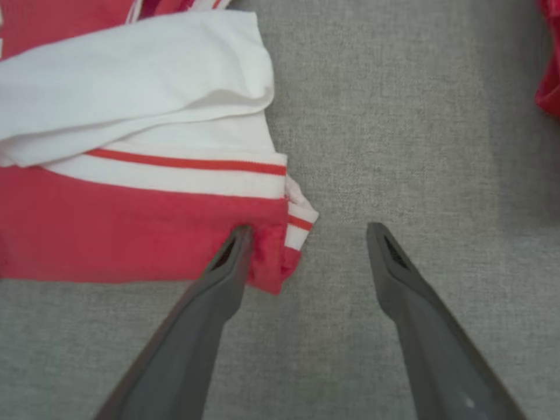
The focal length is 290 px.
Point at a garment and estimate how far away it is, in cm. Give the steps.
Position in the image: (136, 124)
Endpoints: (121, 27), (121, 281)
Size in pixels = 281 - 27 = 254 px
Physical size ~ 10.2 cm
Depth = focal length * physical size / size in pixels = 290 * 10.2 / 254 = 11.6 cm
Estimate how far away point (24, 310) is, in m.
0.115
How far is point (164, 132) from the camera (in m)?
0.113
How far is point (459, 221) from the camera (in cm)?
11.9
